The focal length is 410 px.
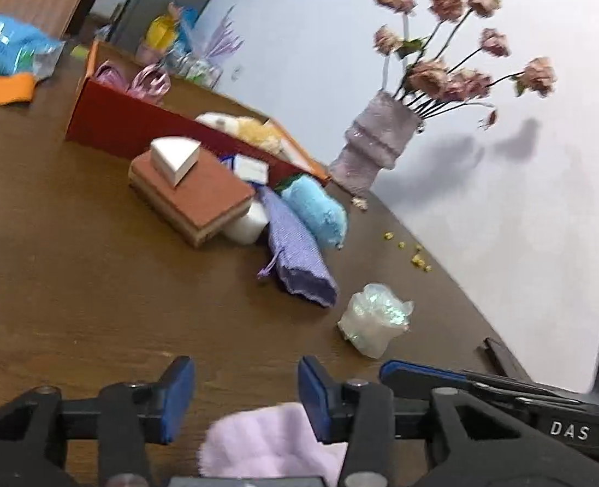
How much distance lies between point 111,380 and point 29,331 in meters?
0.053

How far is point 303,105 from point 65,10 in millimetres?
1142

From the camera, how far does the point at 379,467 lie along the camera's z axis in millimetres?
64

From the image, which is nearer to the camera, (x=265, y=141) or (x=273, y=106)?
(x=265, y=141)

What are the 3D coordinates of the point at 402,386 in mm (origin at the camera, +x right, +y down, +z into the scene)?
(65, 87, 236)

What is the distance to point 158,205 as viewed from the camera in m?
0.343

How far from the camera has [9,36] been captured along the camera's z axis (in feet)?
1.180

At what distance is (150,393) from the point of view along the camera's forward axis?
9.6 centimetres

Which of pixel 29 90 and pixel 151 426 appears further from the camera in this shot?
pixel 29 90

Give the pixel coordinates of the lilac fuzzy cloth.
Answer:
(278, 442)

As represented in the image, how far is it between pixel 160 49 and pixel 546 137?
2.467 m

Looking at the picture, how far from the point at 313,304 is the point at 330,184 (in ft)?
1.766

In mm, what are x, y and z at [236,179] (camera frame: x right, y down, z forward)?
(-57, -59, 368)

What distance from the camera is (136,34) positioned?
8.700ft

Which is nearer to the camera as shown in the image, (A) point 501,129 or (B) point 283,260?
(B) point 283,260

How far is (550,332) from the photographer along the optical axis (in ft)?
2.327

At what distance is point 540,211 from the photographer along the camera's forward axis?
0.782 m

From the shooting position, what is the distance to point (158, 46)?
8.000ft
